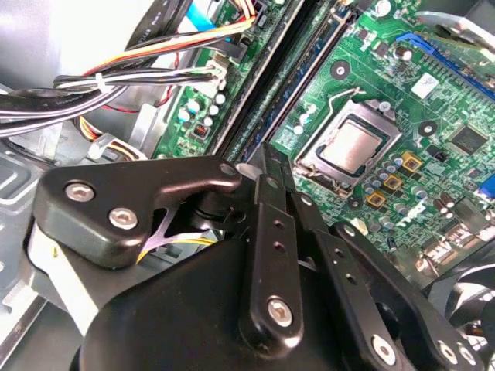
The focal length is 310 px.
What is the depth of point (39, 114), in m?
0.145
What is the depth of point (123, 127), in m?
0.238
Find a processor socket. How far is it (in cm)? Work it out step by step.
Location: (351, 141)
Edges: (315, 181), (378, 110)
Size in the image = √((378 - 315)² + (181 - 110)²) = 95 px
True size ≈ 6.6 cm
Depth = focal length · true size / size in the image = 310 · 6.6 / 95 = 21.5 cm
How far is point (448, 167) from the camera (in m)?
0.224
